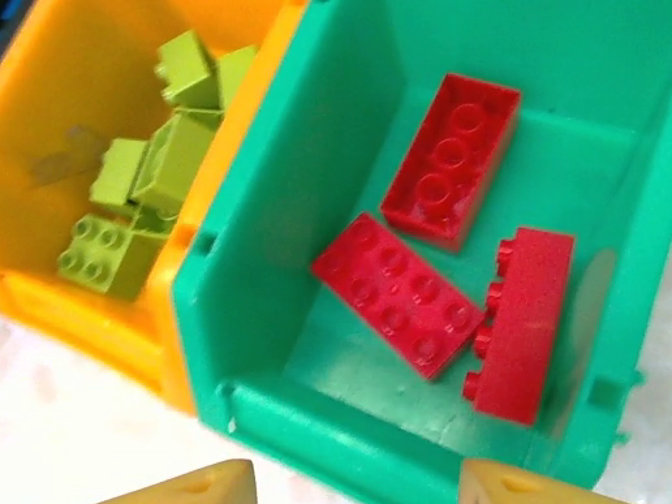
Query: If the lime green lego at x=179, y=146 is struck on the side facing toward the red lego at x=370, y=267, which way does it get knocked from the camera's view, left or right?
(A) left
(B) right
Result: A
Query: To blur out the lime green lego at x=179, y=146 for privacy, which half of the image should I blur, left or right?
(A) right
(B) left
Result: B
